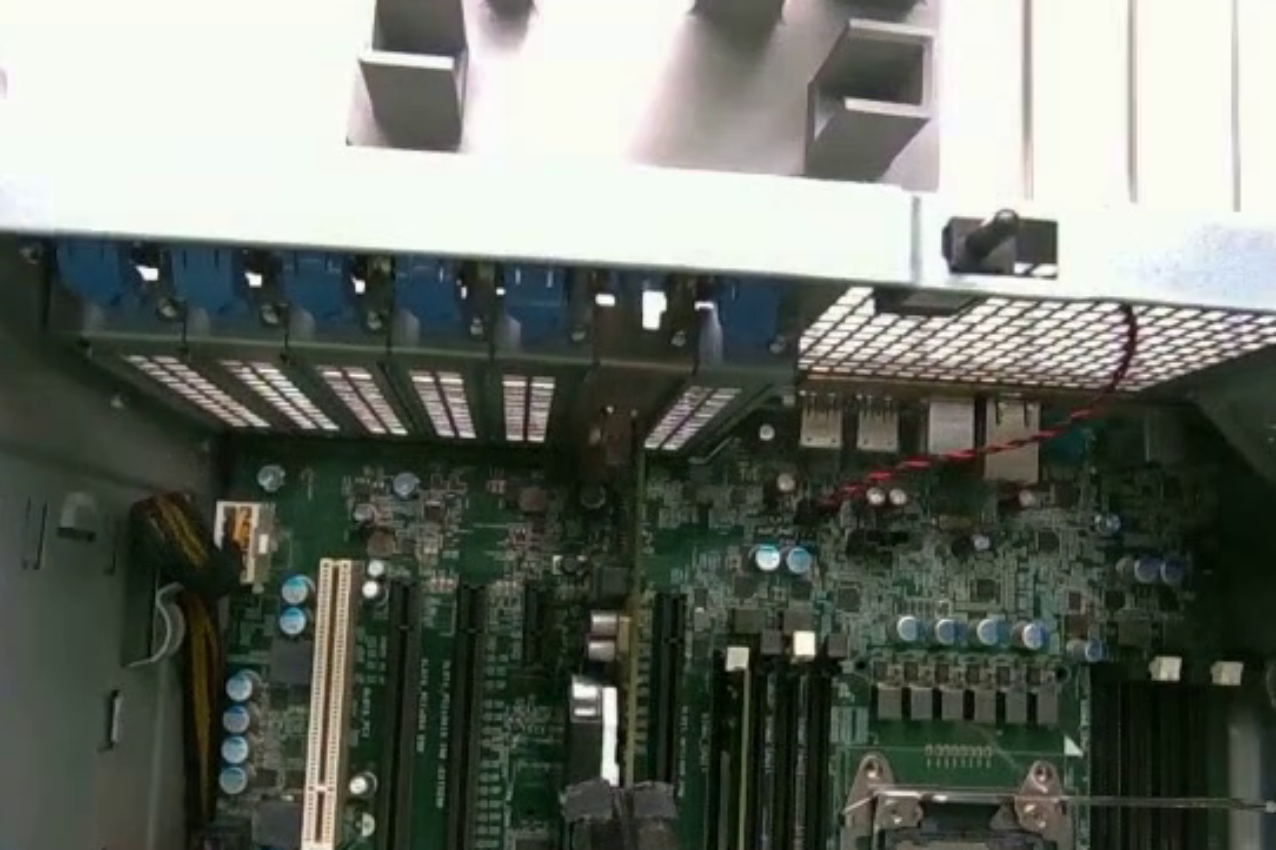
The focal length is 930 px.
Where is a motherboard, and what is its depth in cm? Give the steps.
Pixel: (867, 676)
Endpoints: (229, 667), (1138, 693)
Apparent size = √((1138 − 229)² + (693 − 667)²) = 909 px
True size ≈ 28.8 cm
Depth = focal length × true size ÷ apparent size = 930 × 28.8 ÷ 909 = 29.5 cm
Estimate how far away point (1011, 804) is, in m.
0.293
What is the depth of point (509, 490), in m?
0.295
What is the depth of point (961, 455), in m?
0.259
